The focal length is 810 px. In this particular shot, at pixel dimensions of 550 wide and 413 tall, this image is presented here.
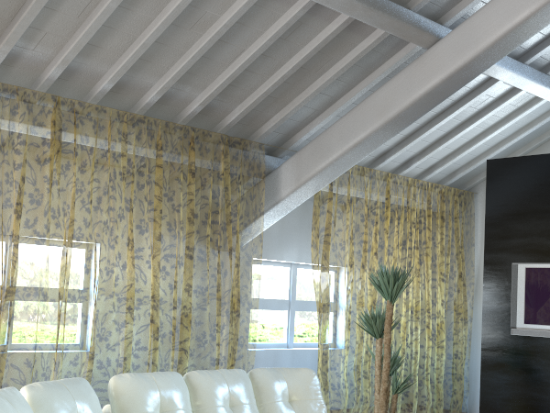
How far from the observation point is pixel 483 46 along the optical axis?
19.7 ft

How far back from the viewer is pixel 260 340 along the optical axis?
8499 millimetres

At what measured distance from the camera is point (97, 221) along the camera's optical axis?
10.6 m

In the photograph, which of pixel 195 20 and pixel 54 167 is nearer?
pixel 195 20

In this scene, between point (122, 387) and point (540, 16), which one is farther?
point (540, 16)

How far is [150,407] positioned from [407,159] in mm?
5345

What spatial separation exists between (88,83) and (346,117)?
2.15m

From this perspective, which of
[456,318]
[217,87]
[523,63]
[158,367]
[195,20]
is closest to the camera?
[195,20]

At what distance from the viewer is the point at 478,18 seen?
605cm

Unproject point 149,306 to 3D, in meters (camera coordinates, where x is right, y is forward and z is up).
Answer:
(-1.73, 11.14, -1.37)

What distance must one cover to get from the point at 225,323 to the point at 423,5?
21.5 feet

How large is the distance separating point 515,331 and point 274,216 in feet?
7.89

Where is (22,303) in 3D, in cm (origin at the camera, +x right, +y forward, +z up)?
(-325, 1038, -125)

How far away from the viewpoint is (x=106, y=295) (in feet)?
35.6

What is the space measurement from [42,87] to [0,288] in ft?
17.2

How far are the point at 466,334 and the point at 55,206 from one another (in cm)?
1389

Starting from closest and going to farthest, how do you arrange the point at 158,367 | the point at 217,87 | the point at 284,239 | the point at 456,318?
the point at 217,87 → the point at 284,239 → the point at 158,367 → the point at 456,318

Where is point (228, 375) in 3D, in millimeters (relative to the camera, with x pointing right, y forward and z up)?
(-254, 4424, -928)

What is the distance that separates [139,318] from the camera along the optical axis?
11.1 metres

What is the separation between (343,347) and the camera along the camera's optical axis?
12.5 m

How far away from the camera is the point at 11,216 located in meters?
10.5

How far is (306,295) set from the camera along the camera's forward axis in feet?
29.6

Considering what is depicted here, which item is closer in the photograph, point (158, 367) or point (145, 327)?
point (158, 367)
